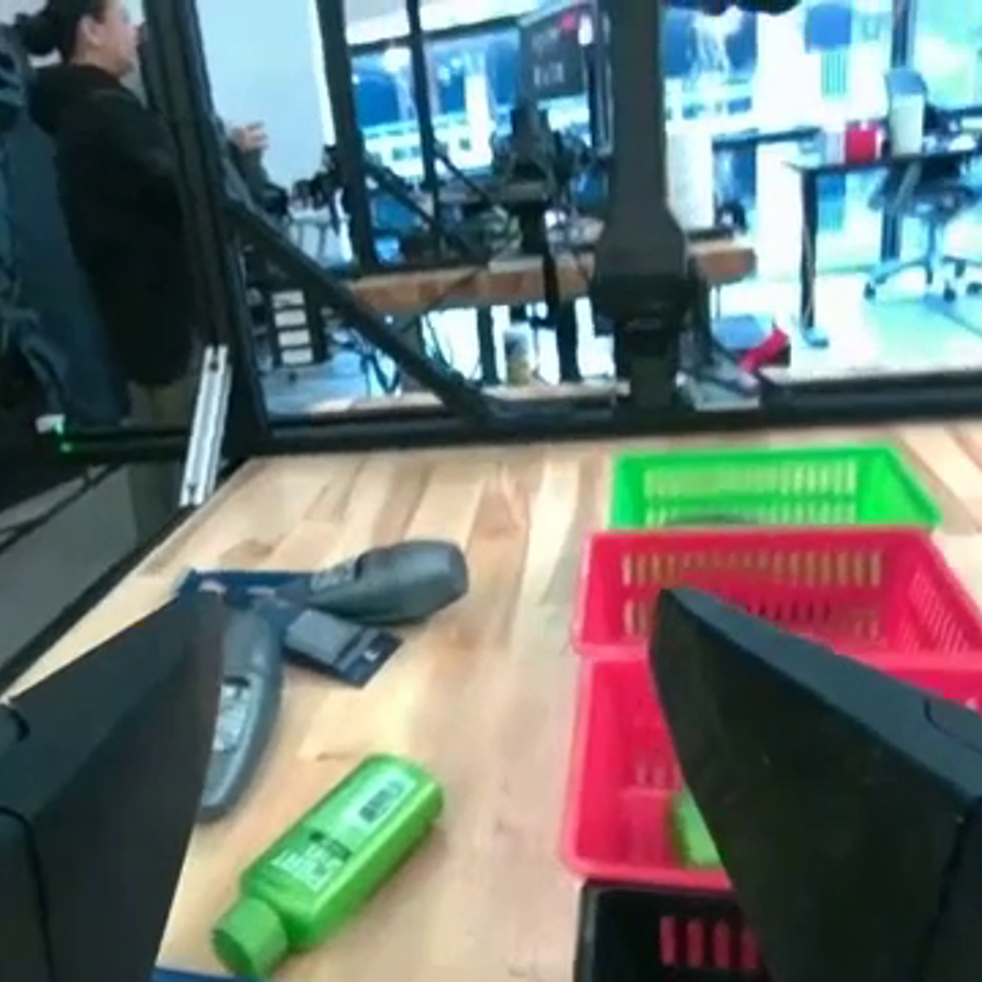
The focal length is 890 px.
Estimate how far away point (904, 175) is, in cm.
401.5
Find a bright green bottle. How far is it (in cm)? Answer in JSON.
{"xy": [336, 855], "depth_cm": 31.1}
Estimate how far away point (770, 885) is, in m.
0.090
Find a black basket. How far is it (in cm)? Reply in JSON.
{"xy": [658, 936], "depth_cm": 24.0}
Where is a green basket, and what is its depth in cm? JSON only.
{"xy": [808, 486], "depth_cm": 51.7}
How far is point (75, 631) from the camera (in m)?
0.552
